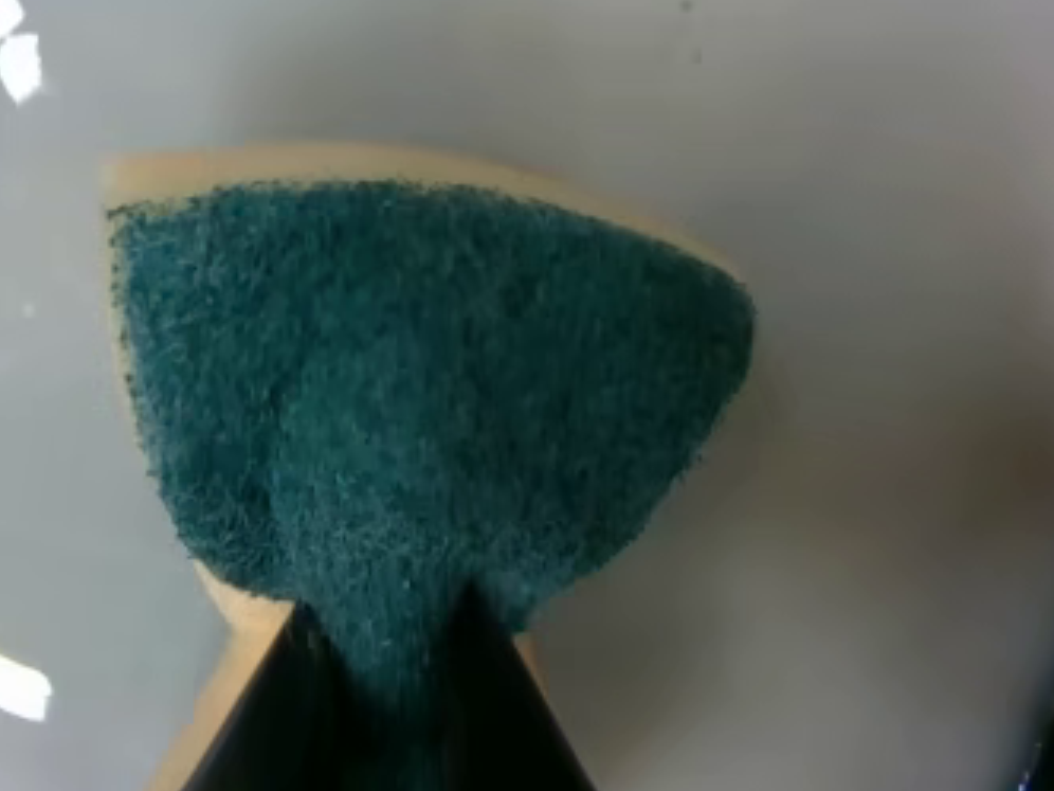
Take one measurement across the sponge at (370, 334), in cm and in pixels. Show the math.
True size ~ 6.5 cm
Opposite edges: (168, 156), (616, 551)
Apparent size = sqrt((616 - 168)**2 + (551 - 156)**2) = 597 px
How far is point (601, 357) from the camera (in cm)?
9.6
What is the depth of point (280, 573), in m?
0.093
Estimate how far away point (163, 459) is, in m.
0.095
